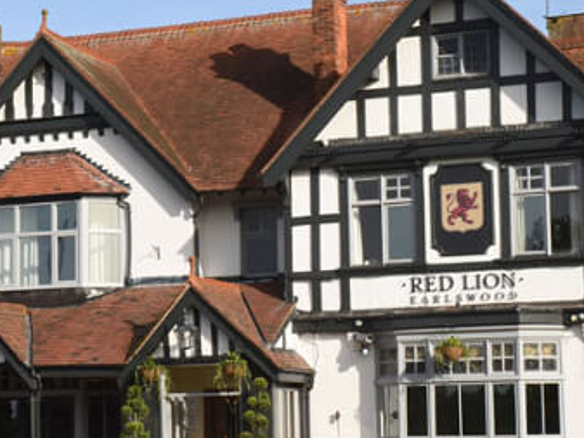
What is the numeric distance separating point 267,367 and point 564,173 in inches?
256

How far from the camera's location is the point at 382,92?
2624cm

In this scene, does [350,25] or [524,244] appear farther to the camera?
[350,25]

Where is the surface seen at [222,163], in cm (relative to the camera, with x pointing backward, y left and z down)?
(-2791, 141, -113)

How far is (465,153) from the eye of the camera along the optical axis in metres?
25.6

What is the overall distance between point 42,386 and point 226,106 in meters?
7.17

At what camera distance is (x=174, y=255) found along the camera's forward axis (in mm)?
27619

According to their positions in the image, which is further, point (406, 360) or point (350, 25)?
point (350, 25)

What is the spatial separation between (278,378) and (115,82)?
29.8ft

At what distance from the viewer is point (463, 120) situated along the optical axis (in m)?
25.7

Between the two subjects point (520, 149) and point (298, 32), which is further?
point (298, 32)

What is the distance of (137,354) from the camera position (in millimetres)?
24680

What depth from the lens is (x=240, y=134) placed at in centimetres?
2853

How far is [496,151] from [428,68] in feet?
6.76

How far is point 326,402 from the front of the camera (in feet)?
85.5

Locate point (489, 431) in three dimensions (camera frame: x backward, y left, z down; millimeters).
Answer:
(-24672, -3549, 3833)

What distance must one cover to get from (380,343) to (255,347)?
2.84 m

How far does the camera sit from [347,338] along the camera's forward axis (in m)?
26.1

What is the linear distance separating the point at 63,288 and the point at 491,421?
8.93 m

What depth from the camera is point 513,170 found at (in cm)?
2552

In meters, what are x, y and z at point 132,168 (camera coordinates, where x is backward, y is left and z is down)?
(-27.96, 3.27, -1.03)
